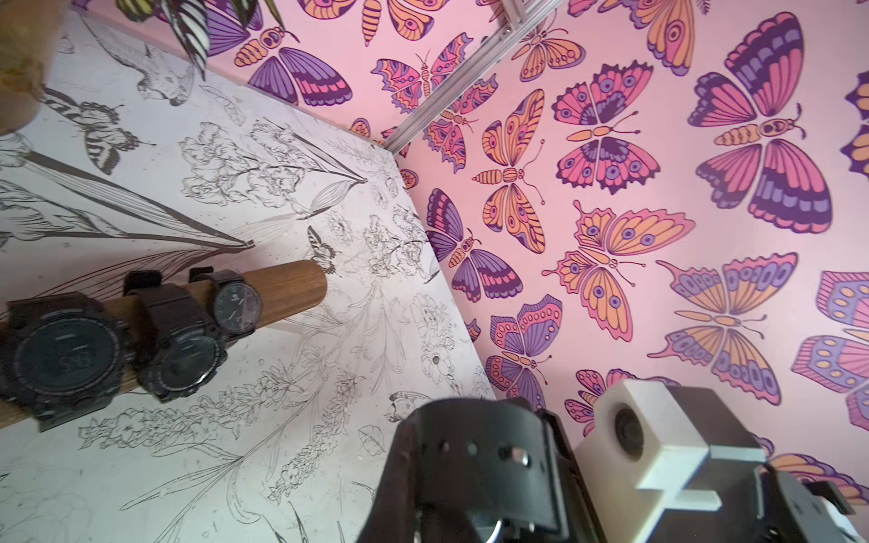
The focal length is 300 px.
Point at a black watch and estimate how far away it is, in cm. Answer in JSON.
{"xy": [236, 302], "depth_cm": 25.3}
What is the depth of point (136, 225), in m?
0.299
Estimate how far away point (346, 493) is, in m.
0.345
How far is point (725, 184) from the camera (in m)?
0.500
